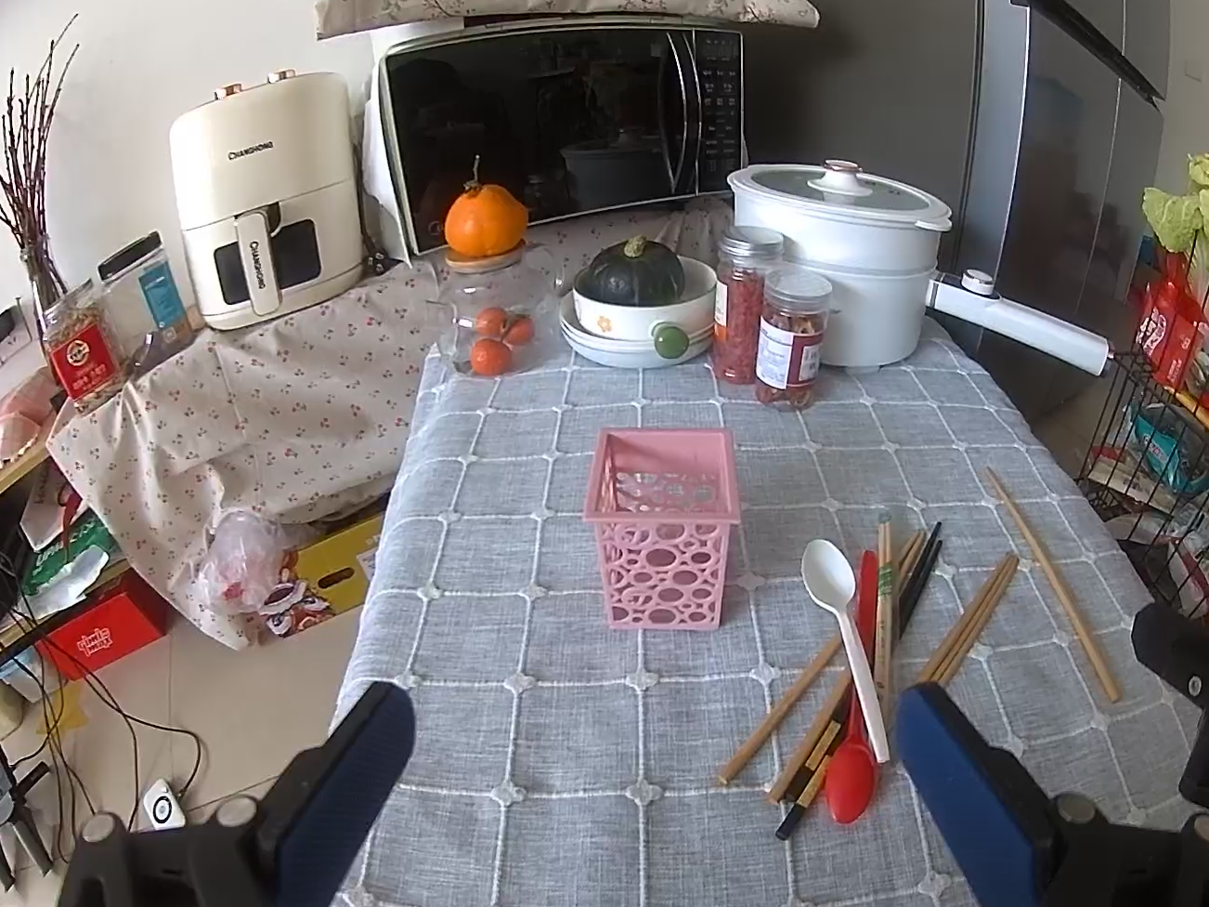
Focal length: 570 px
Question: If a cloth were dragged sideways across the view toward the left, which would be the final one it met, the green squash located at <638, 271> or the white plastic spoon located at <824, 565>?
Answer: the green squash

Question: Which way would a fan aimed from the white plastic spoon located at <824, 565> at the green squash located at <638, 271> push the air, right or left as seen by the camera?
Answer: left

